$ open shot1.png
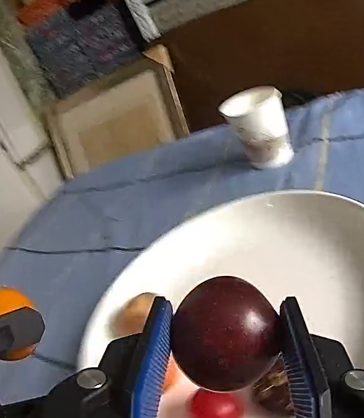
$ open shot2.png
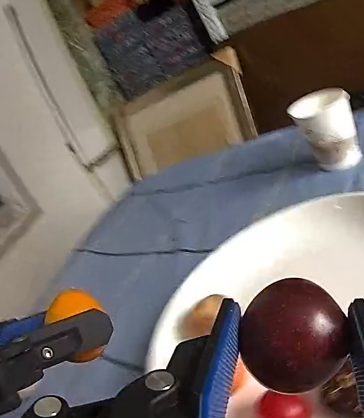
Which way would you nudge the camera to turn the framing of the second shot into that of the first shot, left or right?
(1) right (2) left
(1)
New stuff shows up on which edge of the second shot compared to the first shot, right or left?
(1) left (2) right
(1)
